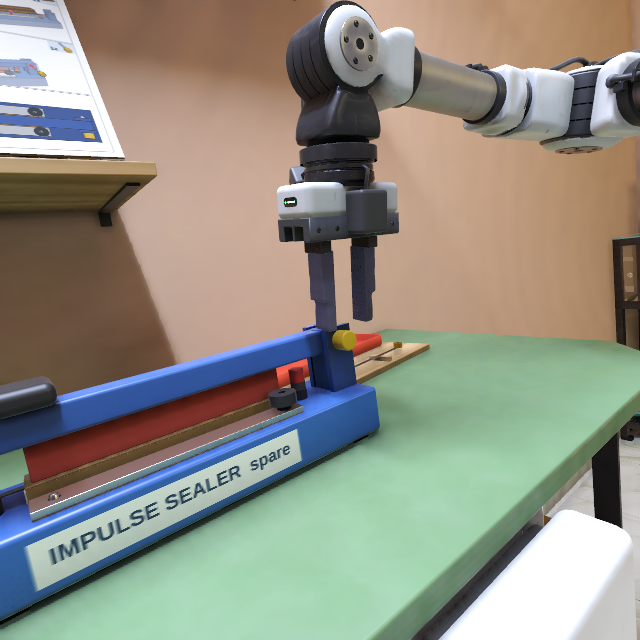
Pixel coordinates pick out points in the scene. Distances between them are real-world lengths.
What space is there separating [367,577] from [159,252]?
58.9 centimetres

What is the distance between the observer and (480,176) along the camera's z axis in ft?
4.079

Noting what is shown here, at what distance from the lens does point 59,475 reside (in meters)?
0.285

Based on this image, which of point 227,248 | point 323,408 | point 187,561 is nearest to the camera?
point 187,561

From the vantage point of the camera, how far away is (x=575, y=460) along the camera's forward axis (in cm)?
34.3

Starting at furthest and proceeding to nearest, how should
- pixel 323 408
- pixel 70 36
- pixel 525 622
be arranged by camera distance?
pixel 70 36 → pixel 323 408 → pixel 525 622

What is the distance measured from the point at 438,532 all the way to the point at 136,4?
82.3 cm

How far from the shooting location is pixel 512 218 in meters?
1.363

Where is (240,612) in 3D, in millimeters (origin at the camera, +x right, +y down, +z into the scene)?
(-44, 160, 227)

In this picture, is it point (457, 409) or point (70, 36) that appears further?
point (70, 36)

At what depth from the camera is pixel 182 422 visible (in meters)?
0.339

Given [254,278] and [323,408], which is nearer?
[323,408]

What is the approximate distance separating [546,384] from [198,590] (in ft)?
1.423

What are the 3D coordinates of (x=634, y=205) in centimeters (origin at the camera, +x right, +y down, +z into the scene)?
(158.5, -57.7, 208.8)

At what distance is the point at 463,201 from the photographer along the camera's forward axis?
1.193m

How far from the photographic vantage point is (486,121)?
0.462 meters

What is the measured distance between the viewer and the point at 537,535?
304 millimetres

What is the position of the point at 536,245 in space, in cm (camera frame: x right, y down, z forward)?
(76.8, -26.4, 146.8)

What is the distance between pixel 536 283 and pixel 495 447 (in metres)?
1.292

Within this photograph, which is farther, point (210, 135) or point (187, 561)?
point (210, 135)

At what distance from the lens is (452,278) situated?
3.839ft

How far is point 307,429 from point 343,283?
23.08 inches

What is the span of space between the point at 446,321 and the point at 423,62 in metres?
0.854
